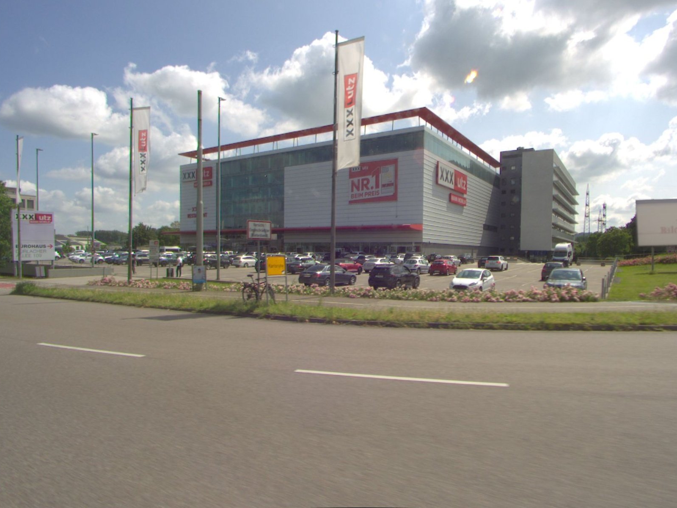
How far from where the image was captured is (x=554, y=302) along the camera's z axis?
12.9m

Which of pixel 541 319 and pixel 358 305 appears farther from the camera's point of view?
pixel 358 305

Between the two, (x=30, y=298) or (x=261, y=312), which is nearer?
(x=261, y=312)

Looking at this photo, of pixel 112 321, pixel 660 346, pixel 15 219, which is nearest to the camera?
pixel 660 346

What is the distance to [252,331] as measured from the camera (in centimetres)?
946

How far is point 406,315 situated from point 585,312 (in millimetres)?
4364

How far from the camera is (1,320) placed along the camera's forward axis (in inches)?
434

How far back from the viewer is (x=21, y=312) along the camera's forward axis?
44.8ft

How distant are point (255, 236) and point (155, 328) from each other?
4731mm

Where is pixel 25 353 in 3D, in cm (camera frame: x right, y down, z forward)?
(-513, 158, 710)

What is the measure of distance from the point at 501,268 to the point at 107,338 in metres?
42.3

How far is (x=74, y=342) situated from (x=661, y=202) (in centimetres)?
5098

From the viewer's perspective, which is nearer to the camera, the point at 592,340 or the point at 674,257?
the point at 592,340

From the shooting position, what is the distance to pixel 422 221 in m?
78.5

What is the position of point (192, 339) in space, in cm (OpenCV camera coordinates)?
(-294, 166, 852)

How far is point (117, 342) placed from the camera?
8.22 m

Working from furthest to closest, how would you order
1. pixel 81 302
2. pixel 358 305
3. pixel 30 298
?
1. pixel 30 298
2. pixel 81 302
3. pixel 358 305

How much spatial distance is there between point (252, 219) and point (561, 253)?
193 feet

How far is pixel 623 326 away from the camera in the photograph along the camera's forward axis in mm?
8758

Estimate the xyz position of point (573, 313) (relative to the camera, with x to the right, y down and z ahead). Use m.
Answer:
(5.72, 1.38, 9.81)

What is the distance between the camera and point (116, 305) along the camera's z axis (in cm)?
1576

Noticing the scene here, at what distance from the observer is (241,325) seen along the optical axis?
1061cm

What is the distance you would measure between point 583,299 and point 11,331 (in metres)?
15.6
